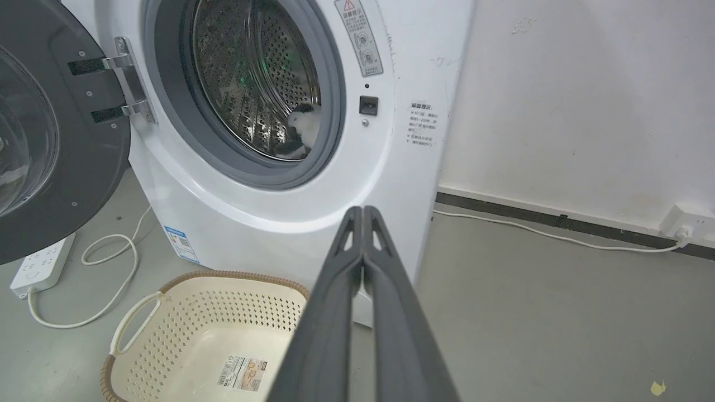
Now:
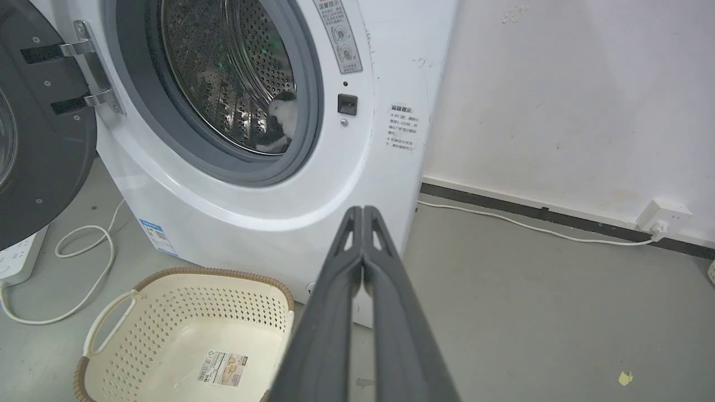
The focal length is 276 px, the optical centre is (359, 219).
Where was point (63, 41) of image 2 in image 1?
[105, 55]
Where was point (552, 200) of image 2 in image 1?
[571, 207]
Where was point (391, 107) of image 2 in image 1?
[411, 105]
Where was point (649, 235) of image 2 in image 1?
[673, 241]
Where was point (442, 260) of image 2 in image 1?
[460, 268]
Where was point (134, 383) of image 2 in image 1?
[156, 385]
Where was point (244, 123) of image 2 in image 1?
[265, 134]
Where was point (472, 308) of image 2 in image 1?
[493, 316]
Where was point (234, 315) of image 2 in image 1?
[254, 320]
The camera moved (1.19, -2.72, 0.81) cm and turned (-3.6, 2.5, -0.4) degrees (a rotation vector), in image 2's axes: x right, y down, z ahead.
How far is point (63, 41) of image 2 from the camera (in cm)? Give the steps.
In image 1: (105, 55)
Lens distortion: too large to triangulate
Estimated depth ≈ 38.3 cm
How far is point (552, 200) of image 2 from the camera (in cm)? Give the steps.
In image 1: (571, 207)
Lens distortion: small
Corrected for the turn = (571, 207) rotated by (3.6, -2.5, 0.4) degrees = (553, 192)
Shift in y = 192 - 200 = -8 px, too small to triangulate
Estimated depth ≈ 83.5 cm
